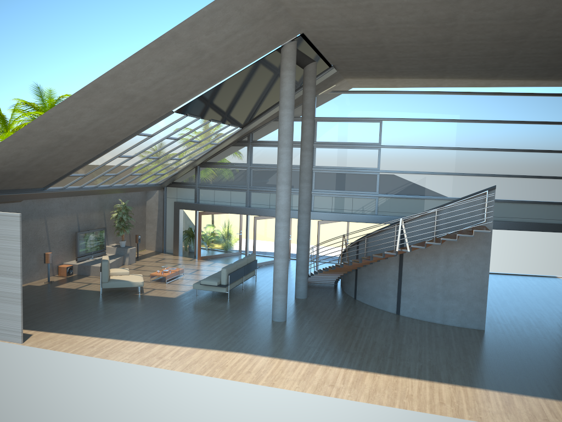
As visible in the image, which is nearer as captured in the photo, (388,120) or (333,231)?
(388,120)

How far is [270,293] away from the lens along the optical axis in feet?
49.2

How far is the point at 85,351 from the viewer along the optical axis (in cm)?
1000

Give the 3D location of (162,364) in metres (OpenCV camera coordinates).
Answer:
(-2.32, 2.99, 9.49)

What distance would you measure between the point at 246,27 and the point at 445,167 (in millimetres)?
10035

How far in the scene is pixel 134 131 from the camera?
42.3 ft

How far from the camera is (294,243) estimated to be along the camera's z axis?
81.8 feet

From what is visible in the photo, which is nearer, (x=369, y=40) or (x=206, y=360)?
(x=206, y=360)

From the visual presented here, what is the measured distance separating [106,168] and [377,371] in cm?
999

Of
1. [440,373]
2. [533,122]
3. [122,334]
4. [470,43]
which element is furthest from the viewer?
[533,122]

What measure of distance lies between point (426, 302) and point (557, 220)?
7.51 meters

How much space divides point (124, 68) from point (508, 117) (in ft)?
43.7

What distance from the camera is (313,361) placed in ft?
32.4

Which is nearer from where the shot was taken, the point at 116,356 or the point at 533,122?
the point at 116,356

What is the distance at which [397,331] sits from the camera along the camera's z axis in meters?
11.9

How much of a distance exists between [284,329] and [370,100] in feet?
31.1

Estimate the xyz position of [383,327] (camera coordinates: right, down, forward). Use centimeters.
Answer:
(257, 291, 1216)

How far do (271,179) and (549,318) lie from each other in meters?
10.3

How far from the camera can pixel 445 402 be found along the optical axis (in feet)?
27.3

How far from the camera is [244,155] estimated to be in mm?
19119

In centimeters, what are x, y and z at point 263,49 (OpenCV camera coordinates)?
(-42, -381, 1147)

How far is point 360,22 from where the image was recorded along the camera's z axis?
10.7 meters

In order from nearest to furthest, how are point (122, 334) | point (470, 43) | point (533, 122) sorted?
point (122, 334), point (470, 43), point (533, 122)
